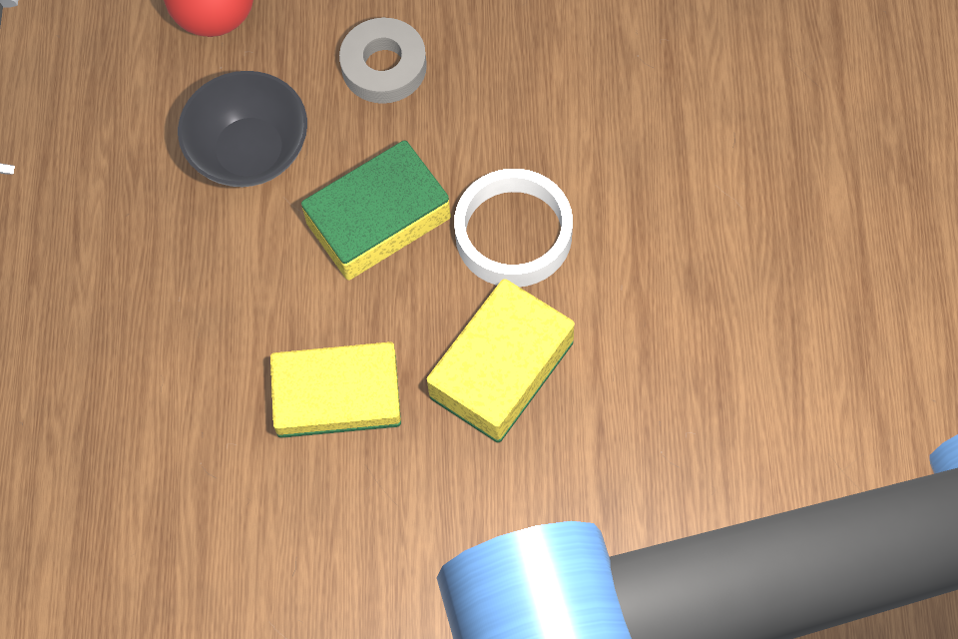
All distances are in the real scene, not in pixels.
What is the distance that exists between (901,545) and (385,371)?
45.2 cm

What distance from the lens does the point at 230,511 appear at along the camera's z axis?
1.311m

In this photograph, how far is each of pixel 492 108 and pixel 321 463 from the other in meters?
0.332

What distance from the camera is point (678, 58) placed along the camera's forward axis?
4.774 ft

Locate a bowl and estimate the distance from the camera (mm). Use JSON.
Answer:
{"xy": [242, 128], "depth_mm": 1437}

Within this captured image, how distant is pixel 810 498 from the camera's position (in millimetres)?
1301

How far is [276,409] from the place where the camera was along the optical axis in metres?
1.316

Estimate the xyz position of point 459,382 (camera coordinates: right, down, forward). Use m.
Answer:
(-0.014, 0.047, 1.304)

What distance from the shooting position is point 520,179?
1.389 m

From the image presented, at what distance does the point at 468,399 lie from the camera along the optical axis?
4.259 feet

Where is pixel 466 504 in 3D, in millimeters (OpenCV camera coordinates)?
(-9, 138, 1307)

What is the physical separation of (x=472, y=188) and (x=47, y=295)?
346mm

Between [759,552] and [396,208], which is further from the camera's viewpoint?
[396,208]

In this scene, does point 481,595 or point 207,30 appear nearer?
point 481,595

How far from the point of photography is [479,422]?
1.310m

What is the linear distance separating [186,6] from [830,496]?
2.103 feet

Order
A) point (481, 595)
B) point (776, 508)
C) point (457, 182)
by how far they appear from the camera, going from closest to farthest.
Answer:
point (481, 595), point (776, 508), point (457, 182)

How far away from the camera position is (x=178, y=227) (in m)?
1.407
